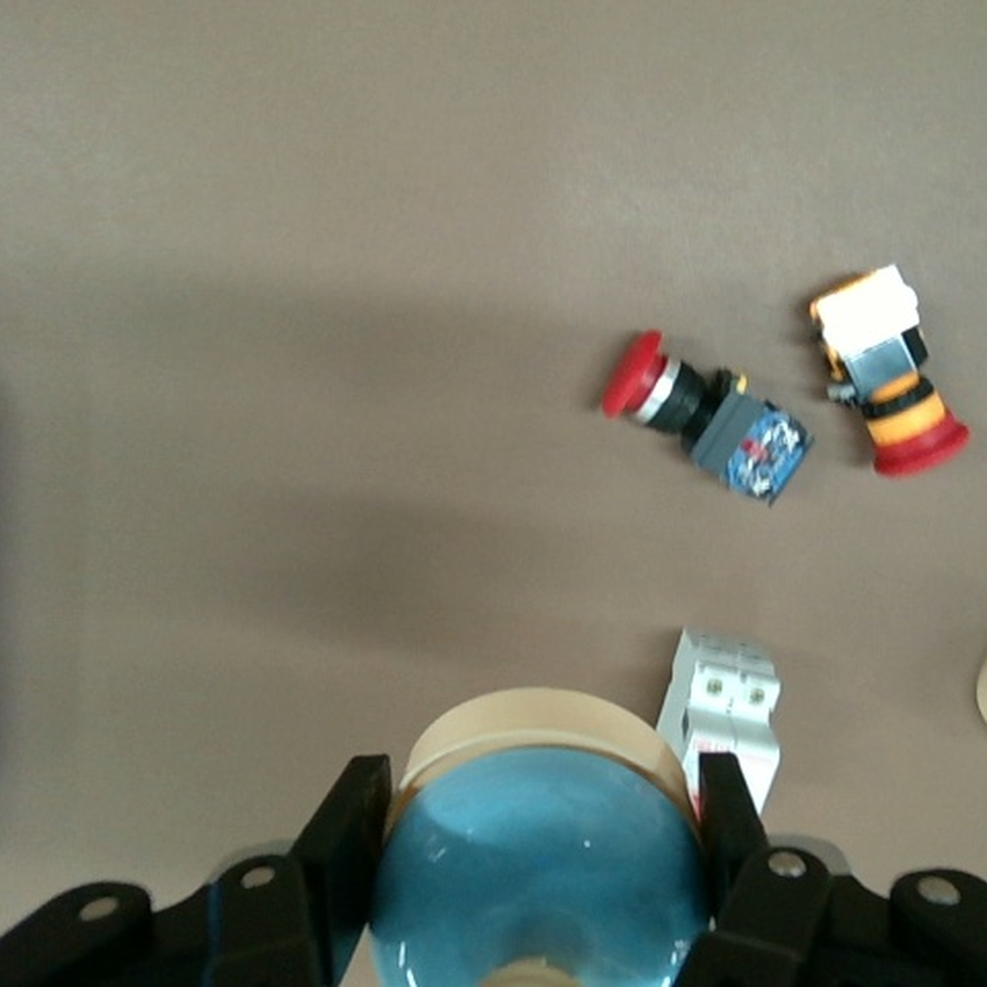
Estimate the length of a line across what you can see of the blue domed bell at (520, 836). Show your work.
Physical size ≈ 5.3 cm
Edge pixels: (385, 836), (700, 836)
Size in pixels = 700 - 385 = 315 px
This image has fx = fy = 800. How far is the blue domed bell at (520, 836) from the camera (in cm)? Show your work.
Depth = focal length * physical size / size in pixels = 800 * 5.3 / 315 = 13.5 cm
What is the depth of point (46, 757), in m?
0.37
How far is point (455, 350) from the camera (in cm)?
32.3
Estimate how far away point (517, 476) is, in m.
0.34
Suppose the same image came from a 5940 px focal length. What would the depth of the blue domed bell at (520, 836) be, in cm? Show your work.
Depth = focal length * physical size / size in pixels = 5940 * 5.3 / 315 = 99.9 cm
